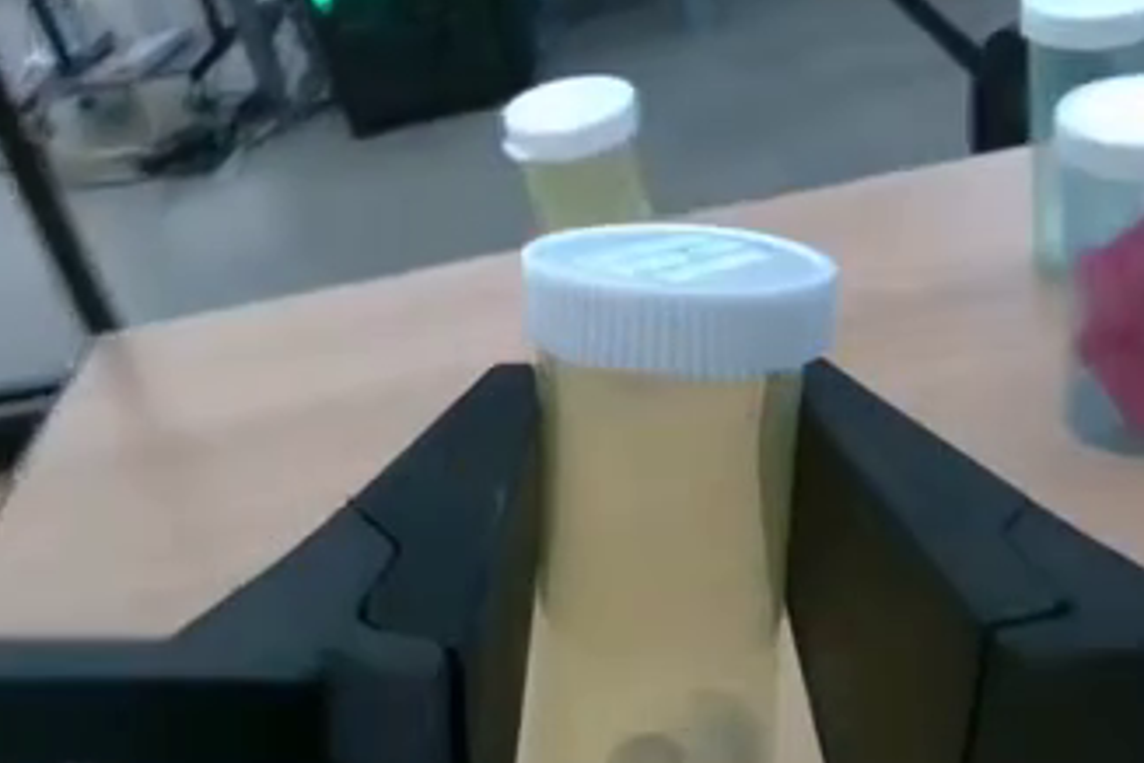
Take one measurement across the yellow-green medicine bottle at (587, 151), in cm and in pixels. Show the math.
Physical span ≈ 2.4 cm
Edges: (513, 159), (635, 146)
Span in the image = √((635 − 513)² + (159 − 146)²) = 123 px
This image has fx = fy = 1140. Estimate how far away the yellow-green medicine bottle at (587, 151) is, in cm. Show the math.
Depth = focal length × physical span ÷ span in the image = 1140 × 2.4 ÷ 123 = 22.2 cm
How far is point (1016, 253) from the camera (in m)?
0.26
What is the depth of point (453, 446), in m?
0.09
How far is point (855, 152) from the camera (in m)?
2.14
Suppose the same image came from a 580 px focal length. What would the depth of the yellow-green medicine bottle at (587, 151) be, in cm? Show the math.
Depth = focal length × physical span ÷ span in the image = 580 × 2.4 ÷ 123 = 11.3 cm
